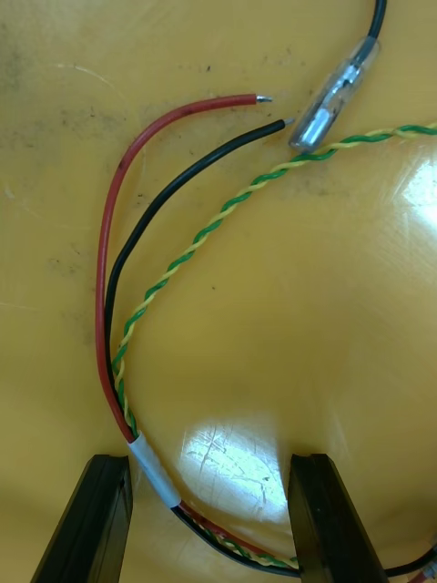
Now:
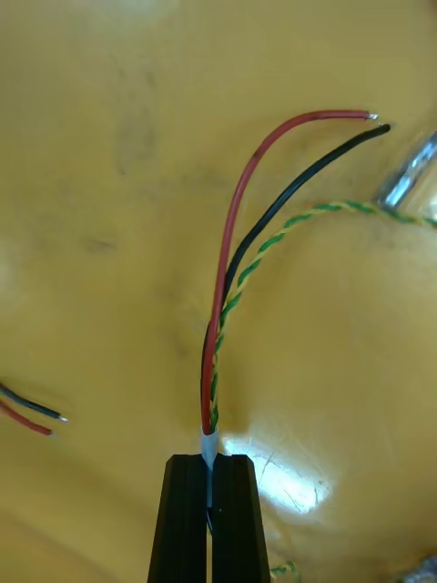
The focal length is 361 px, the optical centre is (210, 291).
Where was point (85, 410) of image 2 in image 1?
out of view
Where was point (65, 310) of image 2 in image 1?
out of view
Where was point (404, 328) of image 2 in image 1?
[343, 295]
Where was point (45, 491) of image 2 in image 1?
out of view
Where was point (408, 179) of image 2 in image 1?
[327, 112]
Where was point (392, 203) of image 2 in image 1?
[310, 142]
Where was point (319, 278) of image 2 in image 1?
[239, 240]
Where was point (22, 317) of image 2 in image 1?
out of view
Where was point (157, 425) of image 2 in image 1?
[75, 425]
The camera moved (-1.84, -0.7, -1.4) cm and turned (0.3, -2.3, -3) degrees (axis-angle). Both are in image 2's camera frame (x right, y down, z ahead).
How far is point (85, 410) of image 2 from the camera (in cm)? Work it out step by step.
In image 1: out of view, so can't triangulate
Estimated depth ≈ 11.3 cm
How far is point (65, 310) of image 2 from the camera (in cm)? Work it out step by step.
In image 1: out of view, so can't triangulate
Estimated depth ≈ 10.3 cm
